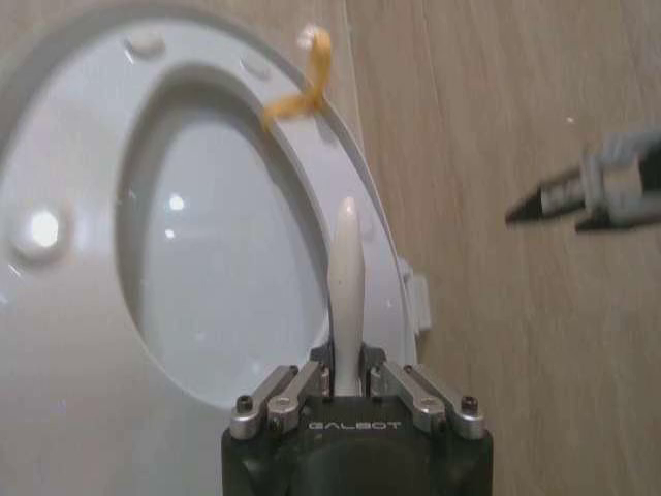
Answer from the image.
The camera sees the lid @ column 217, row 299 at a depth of 365mm.
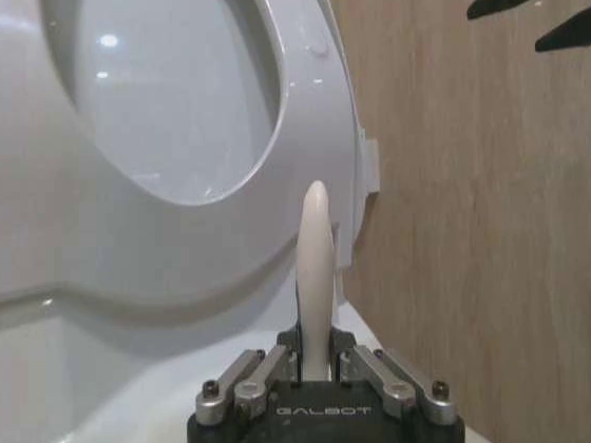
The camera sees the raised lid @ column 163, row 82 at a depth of 363mm.
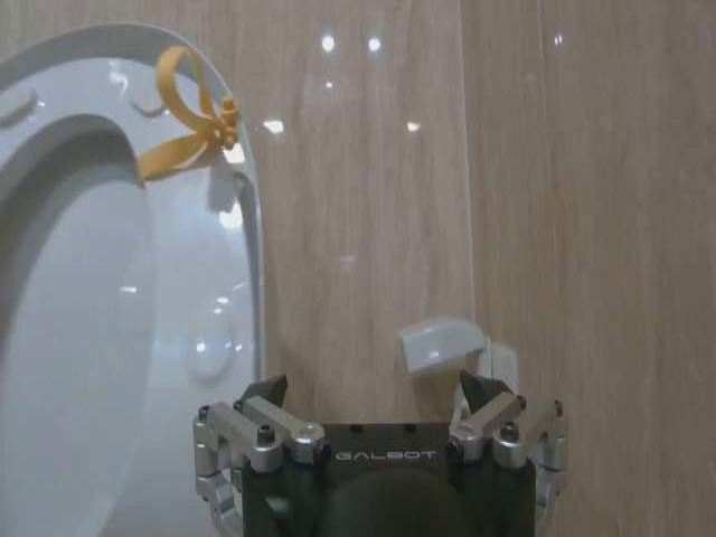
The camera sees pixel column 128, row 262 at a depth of 354mm.
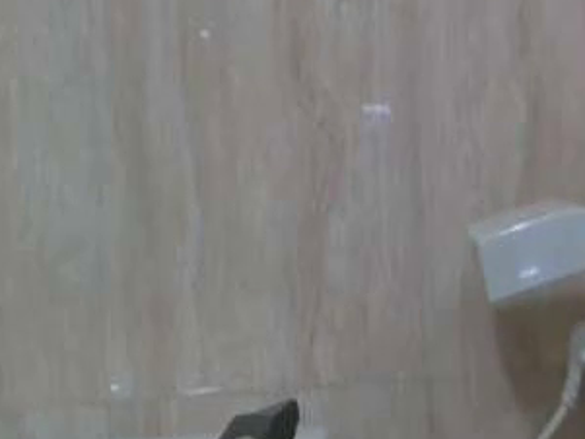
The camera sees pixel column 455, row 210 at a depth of 499mm.
